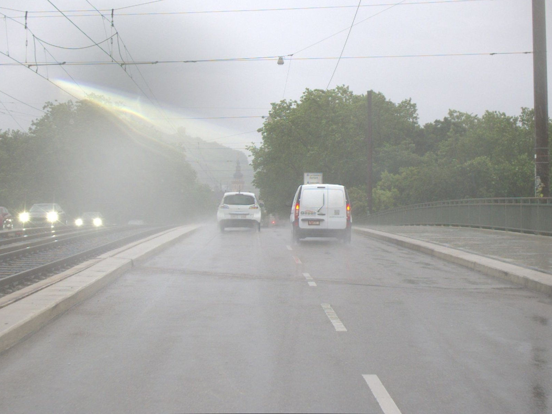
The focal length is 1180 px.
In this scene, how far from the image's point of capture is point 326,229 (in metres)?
34.1

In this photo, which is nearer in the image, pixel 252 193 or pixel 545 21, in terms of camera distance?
pixel 545 21

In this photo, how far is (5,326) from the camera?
11.4m

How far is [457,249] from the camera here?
2819 cm

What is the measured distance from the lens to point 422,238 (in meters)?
34.9

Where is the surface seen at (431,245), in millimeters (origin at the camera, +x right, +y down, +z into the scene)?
(4026, 986, 30590)

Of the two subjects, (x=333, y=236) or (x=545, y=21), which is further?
(x=545, y=21)

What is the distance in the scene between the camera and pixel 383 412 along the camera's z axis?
326 inches

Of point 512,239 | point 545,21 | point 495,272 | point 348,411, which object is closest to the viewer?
point 348,411

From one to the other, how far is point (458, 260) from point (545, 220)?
12670mm

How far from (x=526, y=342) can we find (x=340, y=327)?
7.06ft

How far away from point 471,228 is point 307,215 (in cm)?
1880

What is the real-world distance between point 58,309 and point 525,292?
783cm

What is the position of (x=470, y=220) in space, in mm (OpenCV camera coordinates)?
(8474, 586, 51546)

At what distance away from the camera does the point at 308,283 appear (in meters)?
19.4

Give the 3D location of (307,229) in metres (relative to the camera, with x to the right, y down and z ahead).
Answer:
(0.90, 0.65, 33.83)

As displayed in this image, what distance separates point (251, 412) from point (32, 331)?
4.20m

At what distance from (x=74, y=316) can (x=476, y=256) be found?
12640mm

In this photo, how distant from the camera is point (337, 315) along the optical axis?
1436cm

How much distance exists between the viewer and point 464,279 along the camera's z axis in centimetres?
2064

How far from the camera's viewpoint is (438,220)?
200 ft

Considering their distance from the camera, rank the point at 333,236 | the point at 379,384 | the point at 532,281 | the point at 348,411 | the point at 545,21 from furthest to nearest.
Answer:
the point at 545,21 → the point at 333,236 → the point at 532,281 → the point at 379,384 → the point at 348,411

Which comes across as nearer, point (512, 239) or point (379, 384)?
point (379, 384)
